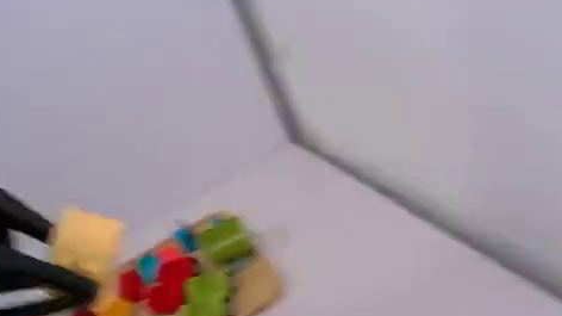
* **the pale yellow block at column 86, row 239 width (real):** 3.6 cm.
* **the pale yellow block at column 86, row 239 range from camera:** 25.1 cm.
* **nearer the camera, the green block at column 205, row 310 or the red block at column 131, row 284:** The green block.
